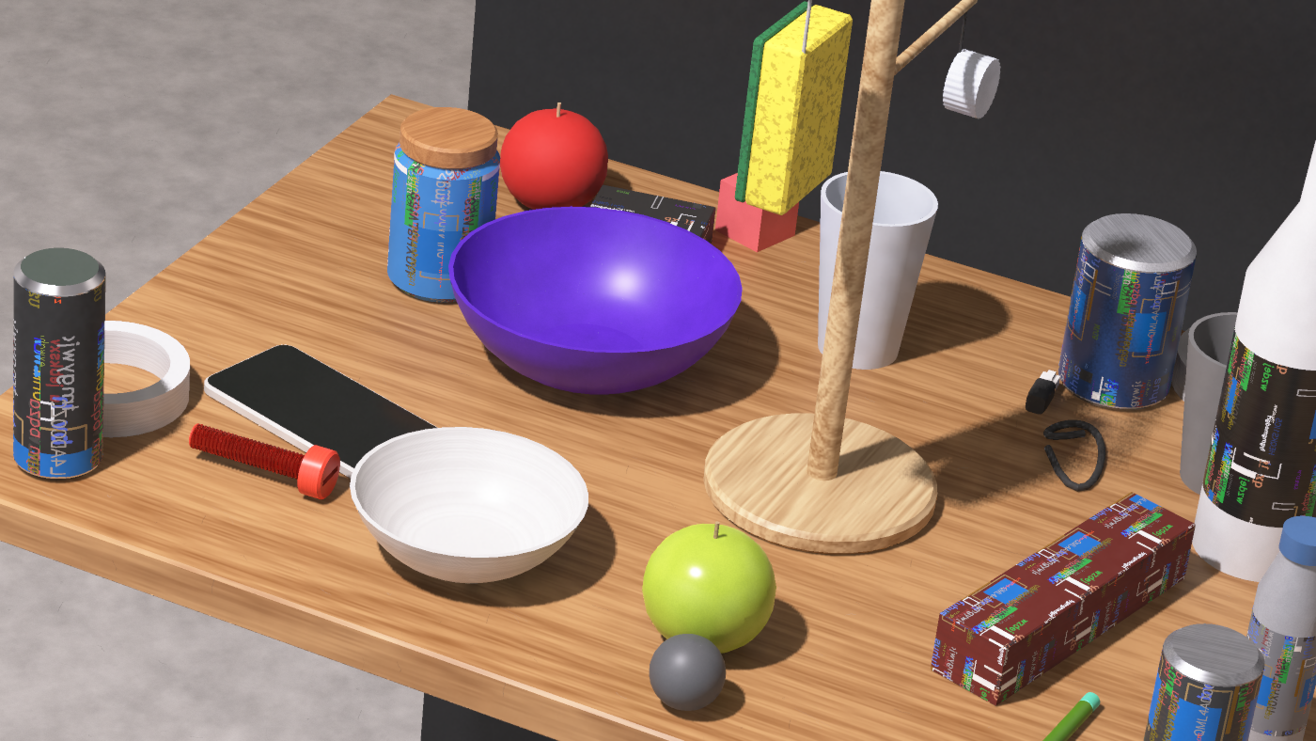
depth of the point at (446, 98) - 4.6 m.
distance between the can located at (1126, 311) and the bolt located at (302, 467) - 0.5 m.
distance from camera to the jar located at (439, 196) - 2.3 m.
